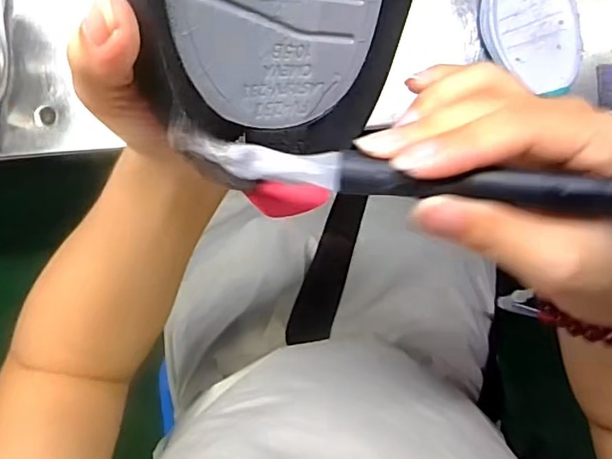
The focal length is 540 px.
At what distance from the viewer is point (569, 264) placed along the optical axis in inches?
6.95

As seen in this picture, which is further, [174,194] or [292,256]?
[292,256]

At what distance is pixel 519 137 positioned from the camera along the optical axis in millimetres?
160

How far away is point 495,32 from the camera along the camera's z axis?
0.489 metres

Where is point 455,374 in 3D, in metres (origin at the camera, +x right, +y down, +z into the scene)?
(0.112, 0.107, 0.418)

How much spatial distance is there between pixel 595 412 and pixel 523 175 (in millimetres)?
230

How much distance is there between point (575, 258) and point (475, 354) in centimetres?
28.5

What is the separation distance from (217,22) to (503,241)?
0.118 meters

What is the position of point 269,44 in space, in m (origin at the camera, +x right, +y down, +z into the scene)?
(-0.013, -0.067, 0.189)

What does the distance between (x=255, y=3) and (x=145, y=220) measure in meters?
0.118

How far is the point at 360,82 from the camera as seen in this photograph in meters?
0.219

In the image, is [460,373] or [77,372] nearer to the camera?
[77,372]

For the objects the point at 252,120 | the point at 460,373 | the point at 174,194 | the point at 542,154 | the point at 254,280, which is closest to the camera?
the point at 542,154

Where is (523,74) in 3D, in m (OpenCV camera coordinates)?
(0.210, -0.149, 0.494)

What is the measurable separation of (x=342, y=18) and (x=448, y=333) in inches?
11.74

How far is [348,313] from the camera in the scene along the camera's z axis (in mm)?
424

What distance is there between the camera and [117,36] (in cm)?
13.8

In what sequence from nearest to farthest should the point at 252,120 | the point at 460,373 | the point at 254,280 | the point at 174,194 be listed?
the point at 252,120
the point at 174,194
the point at 460,373
the point at 254,280

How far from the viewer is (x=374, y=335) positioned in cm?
37.3

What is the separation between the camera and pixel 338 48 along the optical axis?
207 millimetres

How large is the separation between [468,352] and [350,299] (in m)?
0.102

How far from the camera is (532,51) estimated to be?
0.492 m

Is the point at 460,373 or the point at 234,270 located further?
the point at 234,270
